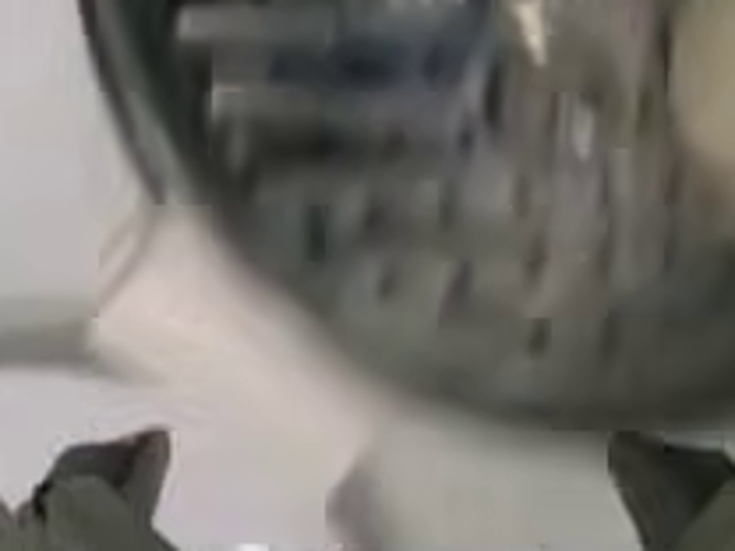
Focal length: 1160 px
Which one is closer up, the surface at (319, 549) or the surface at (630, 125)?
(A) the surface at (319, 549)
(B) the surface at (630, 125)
B
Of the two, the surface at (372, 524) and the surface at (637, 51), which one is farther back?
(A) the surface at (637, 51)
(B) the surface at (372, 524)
B
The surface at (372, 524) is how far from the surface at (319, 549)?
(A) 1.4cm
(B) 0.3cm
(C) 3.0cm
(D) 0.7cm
C
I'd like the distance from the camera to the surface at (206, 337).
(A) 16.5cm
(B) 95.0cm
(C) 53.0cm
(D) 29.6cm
D
